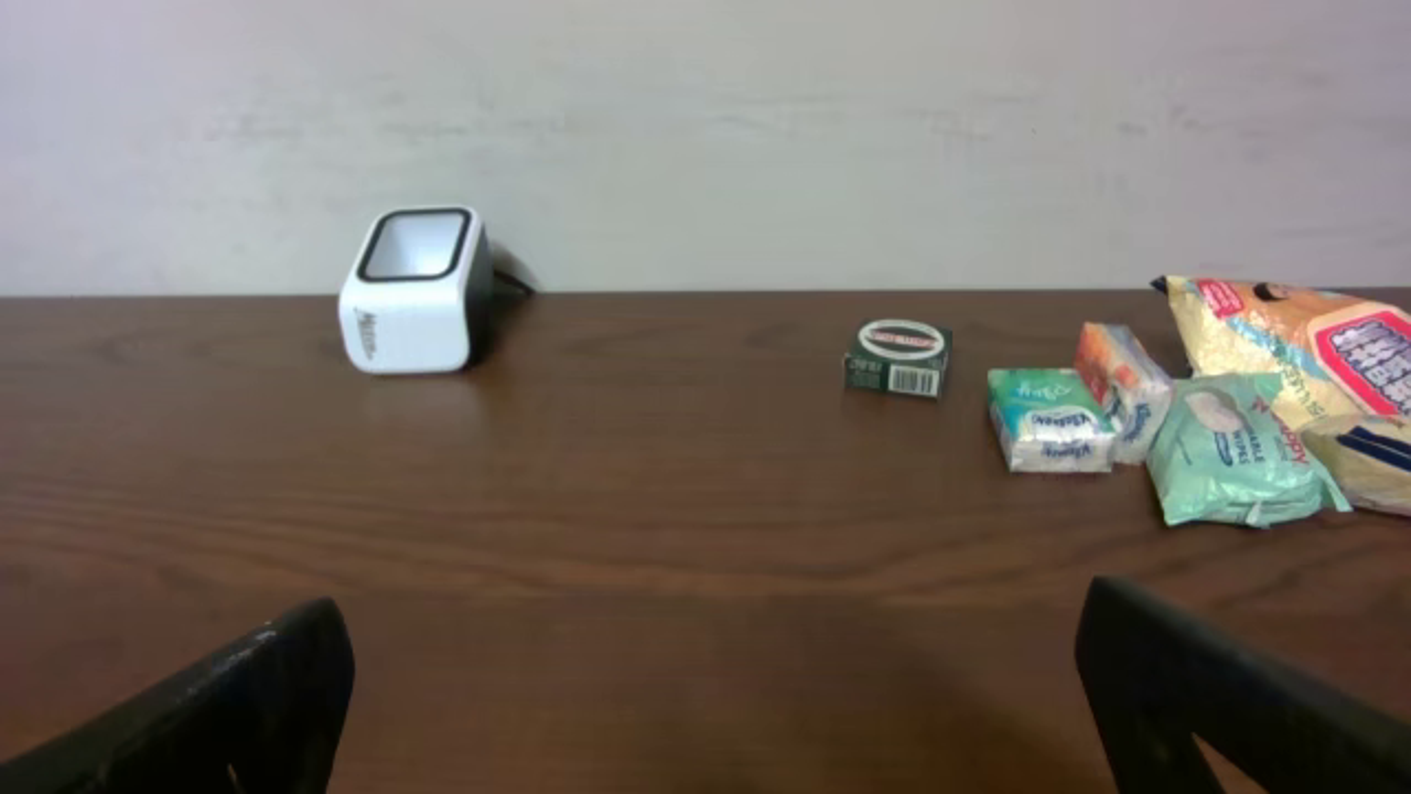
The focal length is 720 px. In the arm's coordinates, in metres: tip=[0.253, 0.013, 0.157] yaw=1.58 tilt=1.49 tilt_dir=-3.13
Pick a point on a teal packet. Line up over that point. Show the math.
Teal packet: pixel (1048, 415)
Spot straight below the gripper: below the image
Gap right in the image ≈ 0.182 m
Gap up in the image ≈ 0.269 m
Image right, in the arm's axes = (cos(yaw), sin(yaw)) = (cos(1.58), sin(1.58)) = (-0.009, 1.000)
Image up, in the arm's axes = (-sin(yaw), cos(yaw)) = (-1.000, -0.009)
Move = gap right × image right + gap up × image up = 0.182 × (-0.009, 1.000) + 0.269 × (-1.000, -0.009) = (-0.271, 0.180) m
Target = tip + move = (0.253, 0.013) + (-0.271, 0.180) = (-0.018, 0.193) m
Length of the move = √((-0.271)² + 0.180²) = 0.325 m
Lined up before the move (within 0.02 m)? 0.325 ≥ 0.02, so no
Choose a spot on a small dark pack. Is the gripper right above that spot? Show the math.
Small dark pack: pixel (902, 356)
Spot straight below the gripper: below the image
Gap right in the image ≈ 0.121 m
Gap up in the image ≈ 0.346 m
Image right, in the arm's axes = (cos(yaw), sin(yaw)) = (cos(1.58), sin(1.58)) = (-0.009, 1.000)
Image up, in the arm's axes = (-sin(yaw), cos(yaw)) = (-1.000, -0.009)
Move = gap right × image right + gap up × image up = 0.121 × (-0.009, 1.000) + 0.346 × (-1.000, -0.009) = (-0.347, 0.118) m
Target = tip + move = (0.253, 0.013) + (-0.347, 0.118) = (-0.094, 0.131) m
Length of the move = √((-0.347)² + 0.118²) = 0.367 m
Lined up (within 0.02 m)? 0.367 ≥ 0.02, so no
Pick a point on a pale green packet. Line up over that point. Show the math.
Pale green packet: pixel (1235, 451)
Spot straight below the gripper: below the image
Gap right in the image ≈ 0.257 m
Gap up in the image ≈ 0.229 m
Image right, in the arm's axes = (cos(yaw), sin(yaw)) = (cos(1.58), sin(1.58)) = (-0.009, 1.000)
Image up, in the arm's axes = (-sin(yaw), cos(yaw)) = (-1.000, -0.009)
Move = gap right × image right + gap up × image up = 0.257 × (-0.009, 1.000) + 0.229 × (-1.000, -0.009) = (-0.231, 0.255) m
Target = tip + move = (0.253, 0.013) + (-0.231, 0.255) = (0.022, 0.268) m
Length of the move = √((-0.231)² + 0.255²) = 0.344 m
Lined up before the move (within 0.02 m)? 0.344 ≥ 0.02, so no
